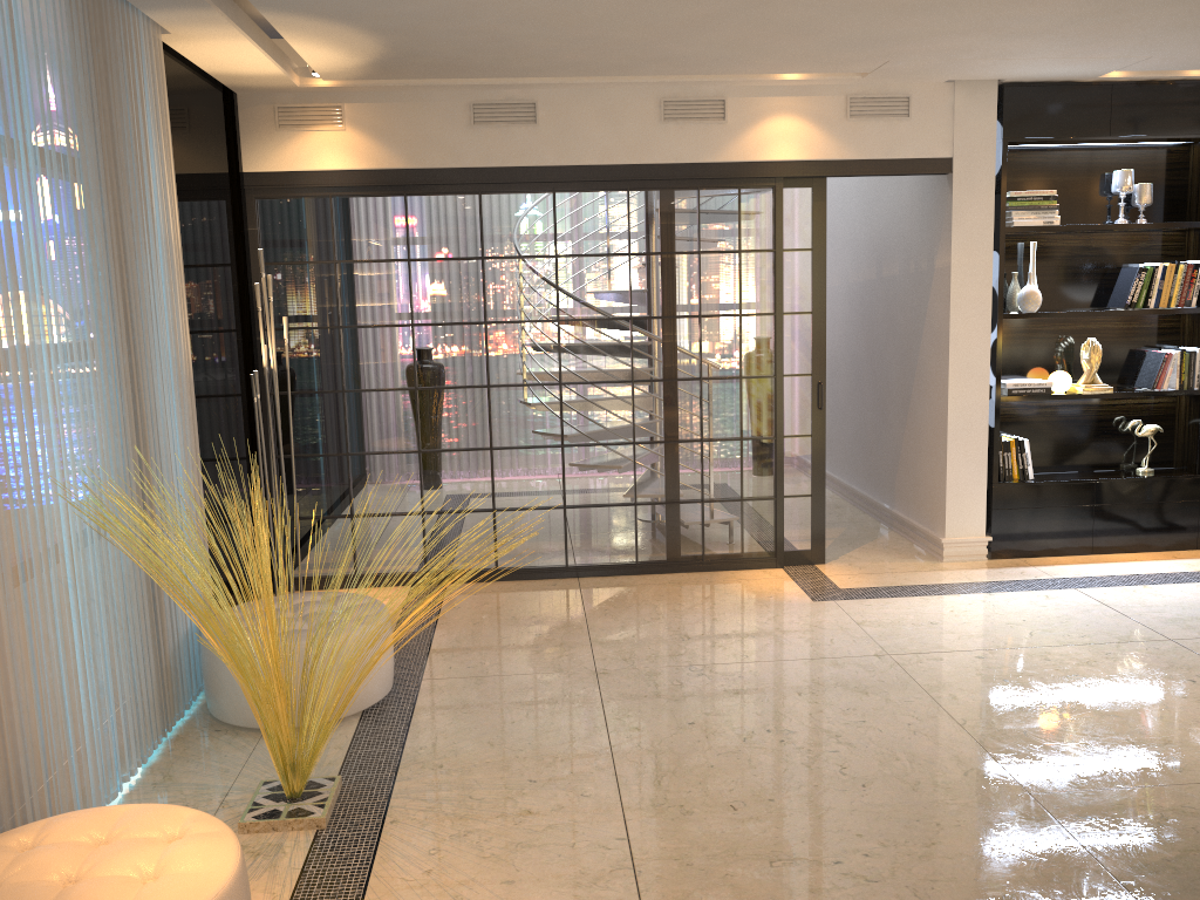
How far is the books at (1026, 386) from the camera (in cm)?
593.7
